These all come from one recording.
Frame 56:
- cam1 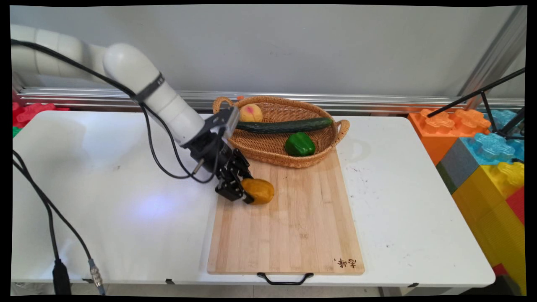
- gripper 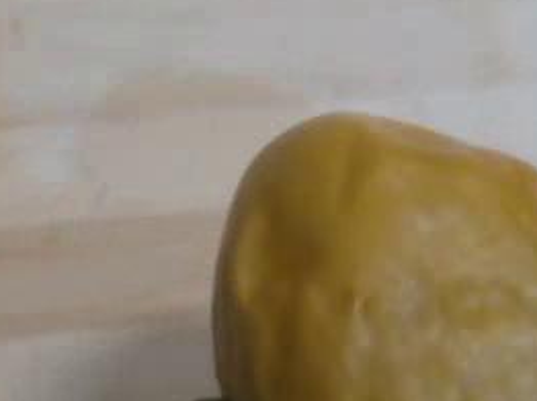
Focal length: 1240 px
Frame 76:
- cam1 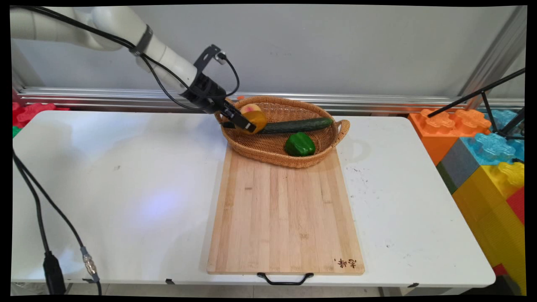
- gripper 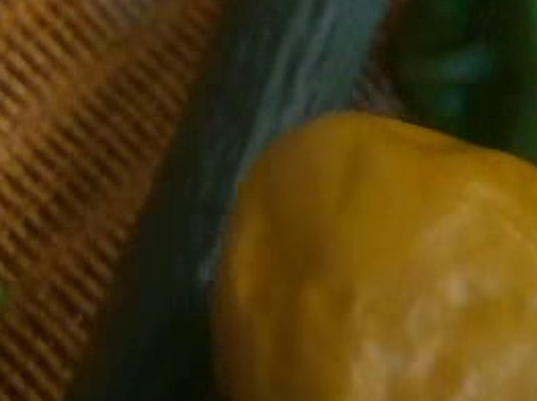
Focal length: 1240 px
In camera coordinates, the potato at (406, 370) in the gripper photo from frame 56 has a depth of 150 mm.
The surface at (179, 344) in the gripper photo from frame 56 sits 261 mm from the camera.
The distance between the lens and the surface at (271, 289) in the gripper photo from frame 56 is 161 mm.
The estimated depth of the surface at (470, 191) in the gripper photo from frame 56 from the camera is 165 mm.
